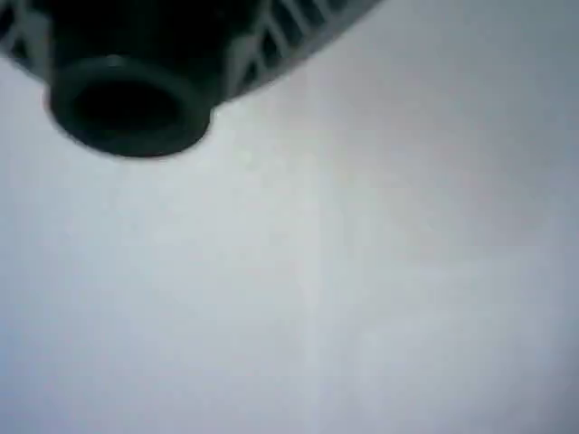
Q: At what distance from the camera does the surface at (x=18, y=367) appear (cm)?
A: The camera sees the surface at (x=18, y=367) at a depth of 20.1 centimetres.
